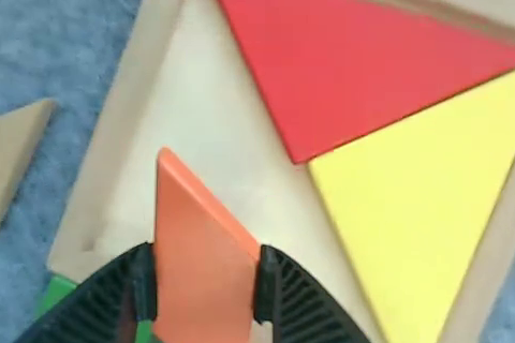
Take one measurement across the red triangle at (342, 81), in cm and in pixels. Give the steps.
True span ~ 4.3 cm
Edges: (321, 153), (367, 1)
Span in the image = sqrt((367 - 321)**2 + (153 - 1)**2) = 159 px
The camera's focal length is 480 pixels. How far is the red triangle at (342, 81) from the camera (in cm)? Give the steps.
Depth = focal length * true span / span in the image = 480 * 4.3 / 159 = 13.0 cm
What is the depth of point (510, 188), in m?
0.126
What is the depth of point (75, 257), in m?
0.145
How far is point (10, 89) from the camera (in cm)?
15.9
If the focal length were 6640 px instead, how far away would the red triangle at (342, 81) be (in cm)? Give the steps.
Depth = focal length * true span / span in the image = 6640 * 4.3 / 159 = 179.6 cm
